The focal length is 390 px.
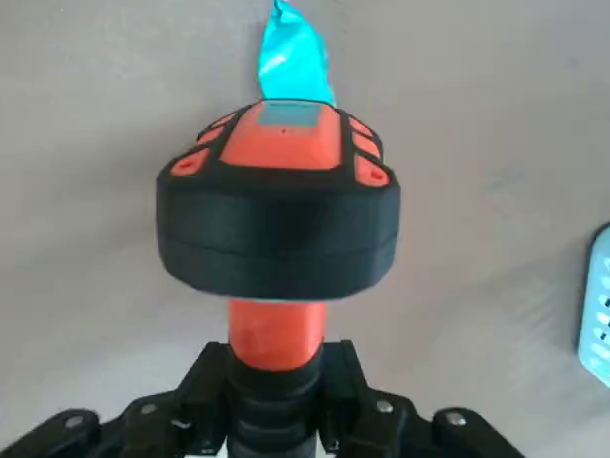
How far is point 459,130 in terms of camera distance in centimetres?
28.6

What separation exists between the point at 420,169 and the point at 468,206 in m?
0.06

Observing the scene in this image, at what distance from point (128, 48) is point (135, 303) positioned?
6.27 inches

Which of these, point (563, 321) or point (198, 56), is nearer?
point (198, 56)

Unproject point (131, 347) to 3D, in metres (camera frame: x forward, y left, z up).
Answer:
(0.271, 0.123, -0.085)

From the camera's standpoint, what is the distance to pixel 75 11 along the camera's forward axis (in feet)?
0.66

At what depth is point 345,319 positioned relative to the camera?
0.31 metres

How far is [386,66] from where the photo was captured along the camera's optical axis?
25.6 cm

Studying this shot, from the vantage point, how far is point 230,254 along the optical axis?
7.3 cm

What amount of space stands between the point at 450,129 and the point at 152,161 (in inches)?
8.20

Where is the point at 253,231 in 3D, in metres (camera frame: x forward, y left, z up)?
(0.072, 0.010, 0.000)

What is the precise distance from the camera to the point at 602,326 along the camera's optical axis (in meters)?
0.36

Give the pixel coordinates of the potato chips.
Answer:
(295, 58)

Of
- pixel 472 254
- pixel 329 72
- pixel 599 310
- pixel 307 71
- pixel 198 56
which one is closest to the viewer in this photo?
pixel 307 71

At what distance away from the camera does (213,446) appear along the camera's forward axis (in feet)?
0.34

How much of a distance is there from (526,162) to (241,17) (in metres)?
0.24

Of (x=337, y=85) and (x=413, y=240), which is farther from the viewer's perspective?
(x=413, y=240)

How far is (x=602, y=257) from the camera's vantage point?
1.129 feet
